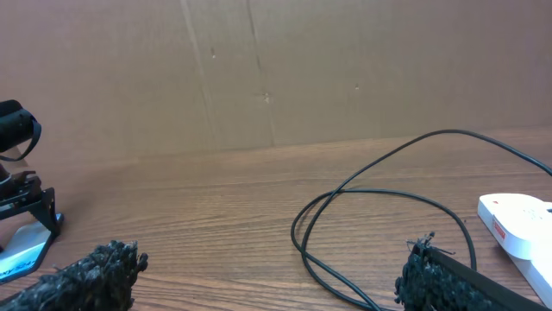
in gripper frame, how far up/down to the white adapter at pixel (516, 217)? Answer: down: 10.0 cm
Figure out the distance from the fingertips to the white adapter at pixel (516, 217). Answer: 30.3 cm
